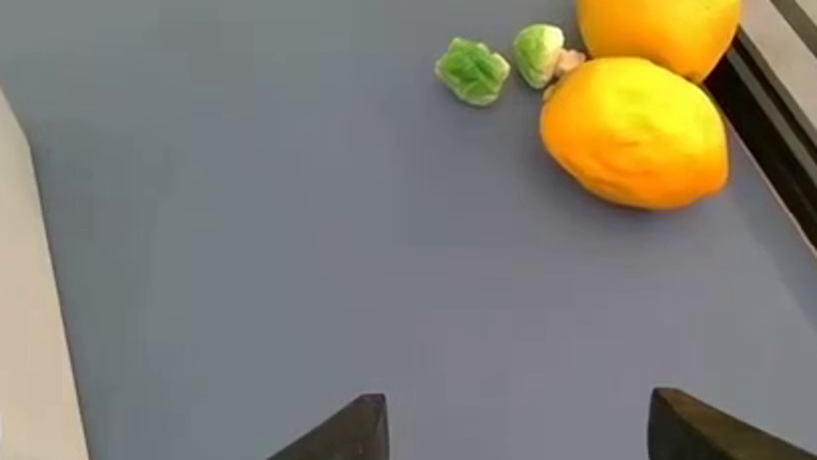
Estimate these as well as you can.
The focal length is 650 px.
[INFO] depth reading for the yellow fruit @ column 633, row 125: 0.245 meters
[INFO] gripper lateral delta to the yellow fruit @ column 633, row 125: 0.059 meters right
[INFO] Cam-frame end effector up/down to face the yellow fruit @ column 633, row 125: Up
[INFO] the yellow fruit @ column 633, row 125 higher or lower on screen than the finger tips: Higher
